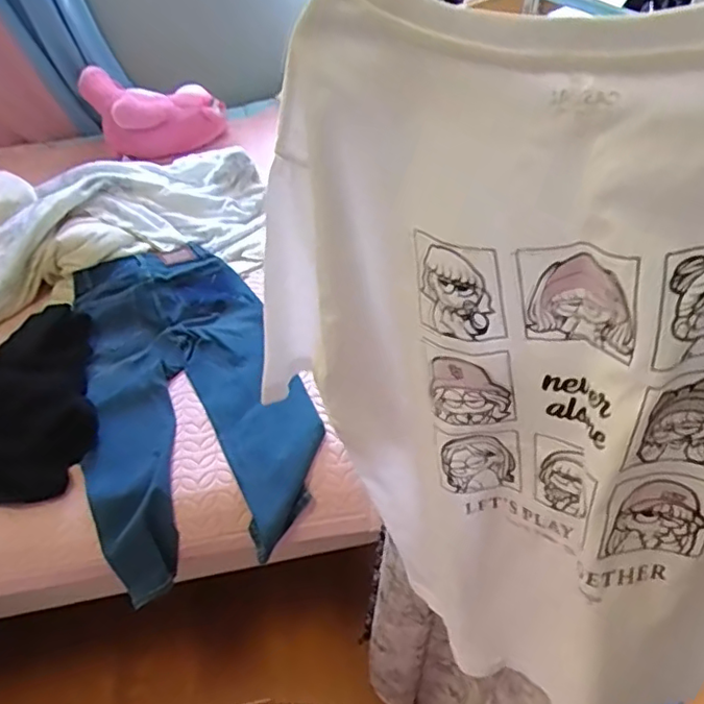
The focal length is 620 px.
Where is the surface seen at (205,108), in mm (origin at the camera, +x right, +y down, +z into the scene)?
(-396, -659, 1663)

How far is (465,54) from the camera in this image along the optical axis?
10.35 inches

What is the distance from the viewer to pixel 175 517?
104.9cm

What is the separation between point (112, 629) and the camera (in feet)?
3.740

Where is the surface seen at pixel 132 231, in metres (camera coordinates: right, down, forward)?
(-0.497, -0.274, 1.387)

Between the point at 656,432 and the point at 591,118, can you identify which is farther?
the point at 656,432

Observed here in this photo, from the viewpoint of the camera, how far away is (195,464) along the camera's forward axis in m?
1.086

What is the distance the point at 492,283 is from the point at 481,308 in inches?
0.70

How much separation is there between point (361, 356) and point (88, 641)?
99.4 centimetres

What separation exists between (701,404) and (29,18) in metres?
1.642

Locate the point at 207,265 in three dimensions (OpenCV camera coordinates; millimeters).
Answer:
(-332, -198, 1404)

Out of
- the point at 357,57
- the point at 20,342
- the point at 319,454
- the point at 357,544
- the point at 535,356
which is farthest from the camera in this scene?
the point at 20,342

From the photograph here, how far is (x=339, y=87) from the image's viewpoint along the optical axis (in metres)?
0.325

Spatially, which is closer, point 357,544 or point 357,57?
point 357,57

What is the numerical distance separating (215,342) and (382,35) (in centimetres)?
102.2

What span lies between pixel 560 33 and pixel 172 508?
976mm

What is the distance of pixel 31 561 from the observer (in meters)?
1.013

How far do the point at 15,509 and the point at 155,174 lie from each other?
33.44 inches

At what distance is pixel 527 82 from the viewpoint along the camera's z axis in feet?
0.829

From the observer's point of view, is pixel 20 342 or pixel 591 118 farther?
pixel 20 342

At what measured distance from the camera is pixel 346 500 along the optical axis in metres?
1.068

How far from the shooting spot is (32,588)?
1.027m

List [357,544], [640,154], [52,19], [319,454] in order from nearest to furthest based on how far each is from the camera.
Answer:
[640,154] < [319,454] < [357,544] < [52,19]
